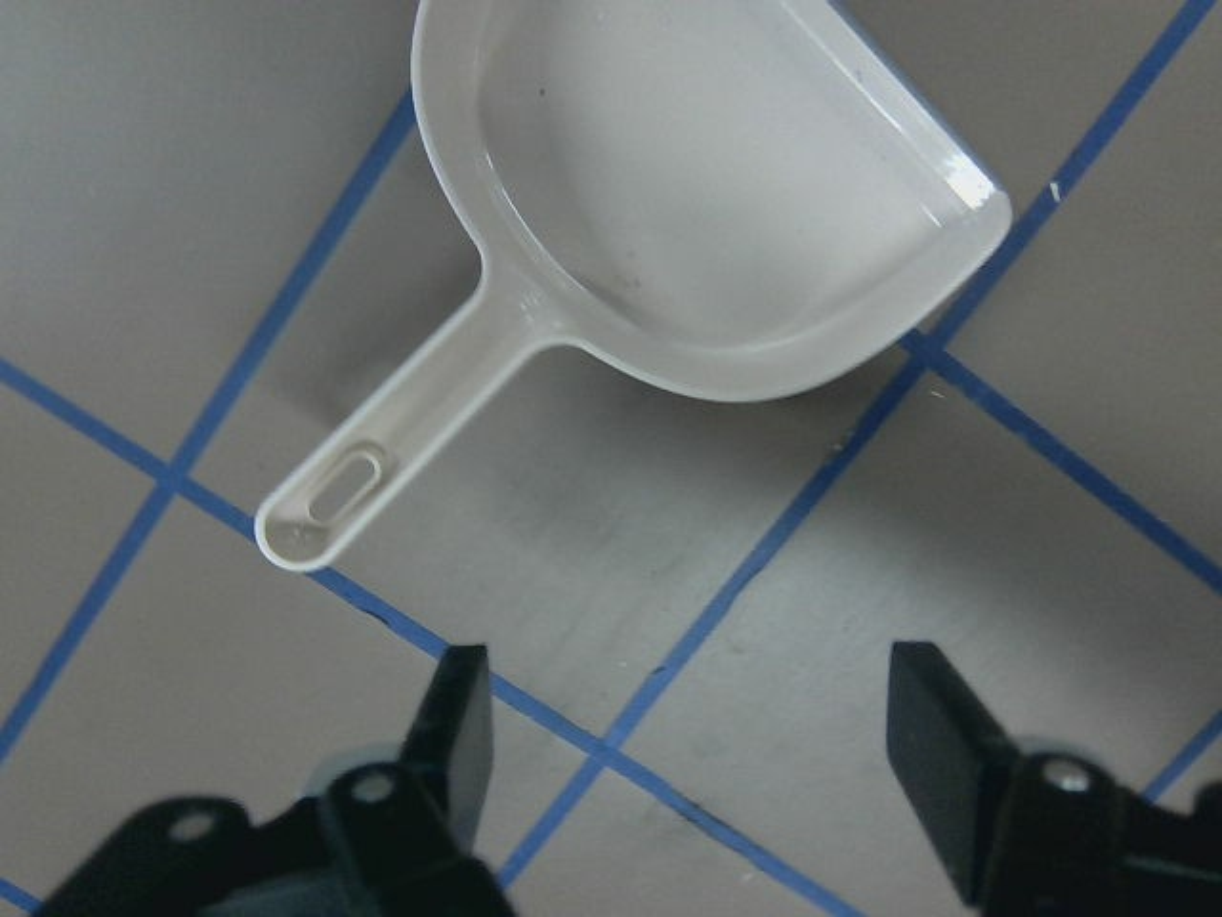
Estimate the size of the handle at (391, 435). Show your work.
Real size ~ 14.8 cm
Endpoints: (270, 559), (527, 297)
Size in pixels = sqrt((527 - 270)**2 + (559 - 297)**2) = 367 px
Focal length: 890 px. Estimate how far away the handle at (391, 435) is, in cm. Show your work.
Depth = focal length * real size / size in pixels = 890 * 14.8 / 367 = 35.9 cm
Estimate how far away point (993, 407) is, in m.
0.40
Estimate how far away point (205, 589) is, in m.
0.41
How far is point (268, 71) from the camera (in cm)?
36.1
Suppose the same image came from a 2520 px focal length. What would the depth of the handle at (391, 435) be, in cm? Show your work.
Depth = focal length * real size / size in pixels = 2520 * 14.8 / 367 = 101.6 cm
